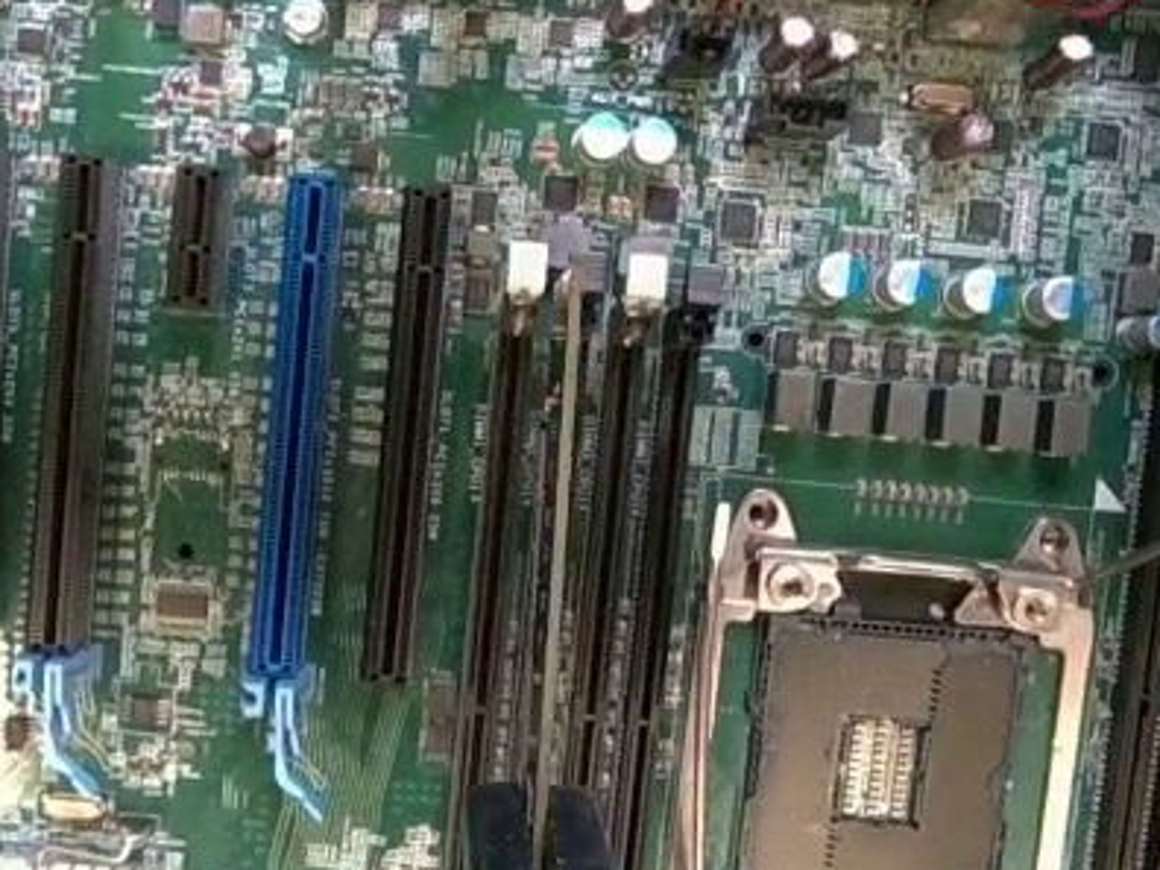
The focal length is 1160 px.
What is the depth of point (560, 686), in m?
0.215
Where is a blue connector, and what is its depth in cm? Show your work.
Pixel: (311, 215)
Endpoints: (281, 788), (303, 173)
Span in the image = sqrt((303 - 281)^2 + (788 - 173)^2) = 615 px
True span ≈ 10.7 cm
Depth = focal length * true span / span in the image = 1160 * 10.7 / 615 = 20.2 cm
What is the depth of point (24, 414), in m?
0.213
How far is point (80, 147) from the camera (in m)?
0.210
